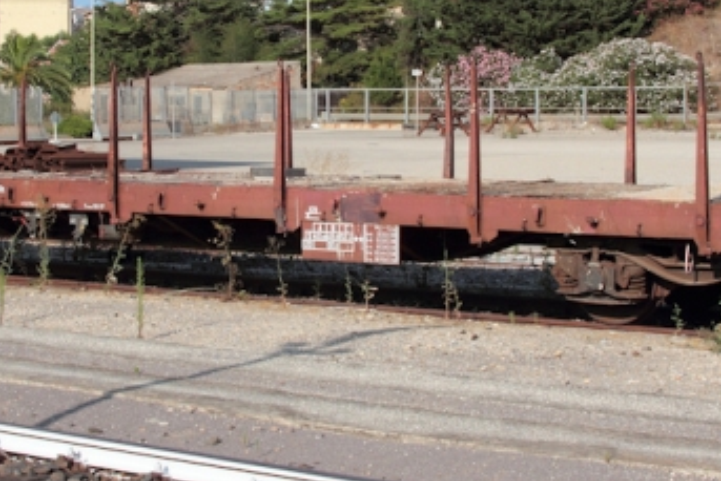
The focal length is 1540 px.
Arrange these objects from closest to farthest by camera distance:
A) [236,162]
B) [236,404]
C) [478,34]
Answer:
[236,404]
[236,162]
[478,34]

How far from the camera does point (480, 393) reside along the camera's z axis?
9.78 meters

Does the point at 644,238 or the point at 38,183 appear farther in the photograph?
the point at 38,183

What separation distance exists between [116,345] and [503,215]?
3.10m

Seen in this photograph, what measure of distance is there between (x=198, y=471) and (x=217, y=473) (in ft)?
0.42

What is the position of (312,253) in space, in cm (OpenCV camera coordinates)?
(-40, 10, 1265)

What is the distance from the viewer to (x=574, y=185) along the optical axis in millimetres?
13873

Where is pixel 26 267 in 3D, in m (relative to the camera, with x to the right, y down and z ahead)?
(-3.79, 0.31, 17.45)

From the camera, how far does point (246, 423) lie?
9063 millimetres

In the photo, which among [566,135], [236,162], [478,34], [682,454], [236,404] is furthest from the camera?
[478,34]

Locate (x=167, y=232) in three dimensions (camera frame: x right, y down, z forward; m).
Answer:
(-1.80, -0.08, 14.35)

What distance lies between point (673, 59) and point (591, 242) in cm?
4439

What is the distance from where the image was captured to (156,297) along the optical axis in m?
14.7

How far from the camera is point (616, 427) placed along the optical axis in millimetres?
8788

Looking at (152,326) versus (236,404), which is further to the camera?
(152,326)

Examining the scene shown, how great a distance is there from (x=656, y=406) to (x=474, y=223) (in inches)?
113

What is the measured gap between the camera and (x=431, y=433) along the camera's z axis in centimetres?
864

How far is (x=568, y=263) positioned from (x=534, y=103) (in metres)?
40.3

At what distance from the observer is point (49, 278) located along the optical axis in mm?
16342

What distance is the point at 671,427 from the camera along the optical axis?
8.81m

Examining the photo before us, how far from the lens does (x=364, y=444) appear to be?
27.9ft

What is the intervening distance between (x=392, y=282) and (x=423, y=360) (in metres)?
4.59

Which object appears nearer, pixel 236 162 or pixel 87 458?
pixel 87 458
